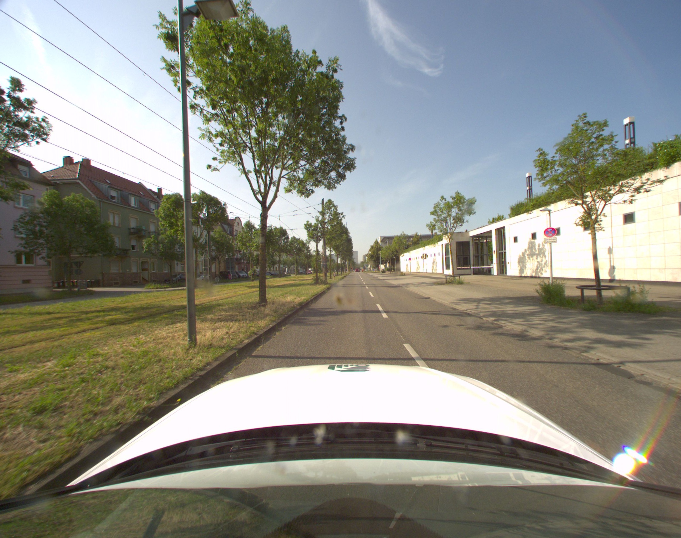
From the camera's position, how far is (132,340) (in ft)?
16.3

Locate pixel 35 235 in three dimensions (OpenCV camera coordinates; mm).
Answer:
(-26601, -2688, 21870)

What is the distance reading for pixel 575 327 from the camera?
5.90 m

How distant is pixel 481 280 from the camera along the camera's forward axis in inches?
818

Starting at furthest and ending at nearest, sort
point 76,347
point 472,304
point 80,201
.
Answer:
point 80,201, point 472,304, point 76,347

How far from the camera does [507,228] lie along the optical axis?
24695 millimetres

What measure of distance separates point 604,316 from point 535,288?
325 cm

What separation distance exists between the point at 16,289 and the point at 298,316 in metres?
37.2

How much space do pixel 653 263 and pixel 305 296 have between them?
56.7ft

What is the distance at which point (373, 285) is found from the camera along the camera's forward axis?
21.6 metres

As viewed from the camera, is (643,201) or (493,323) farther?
(643,201)

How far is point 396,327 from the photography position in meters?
6.51

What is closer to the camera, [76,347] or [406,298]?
[76,347]

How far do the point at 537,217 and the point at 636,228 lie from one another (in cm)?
745

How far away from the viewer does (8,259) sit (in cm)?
2592

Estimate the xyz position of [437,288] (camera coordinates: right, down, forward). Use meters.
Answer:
(6.14, 1.39, 17.01)

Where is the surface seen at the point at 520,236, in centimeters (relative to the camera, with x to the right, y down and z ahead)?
(1572, -274, 2293)

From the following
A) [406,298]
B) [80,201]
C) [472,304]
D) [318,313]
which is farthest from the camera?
[80,201]

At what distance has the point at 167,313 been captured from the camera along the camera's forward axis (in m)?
8.73

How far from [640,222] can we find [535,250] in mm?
7773

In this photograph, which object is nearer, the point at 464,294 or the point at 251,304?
the point at 251,304

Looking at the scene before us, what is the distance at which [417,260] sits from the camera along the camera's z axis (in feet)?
201

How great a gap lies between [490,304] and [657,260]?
10.3 metres
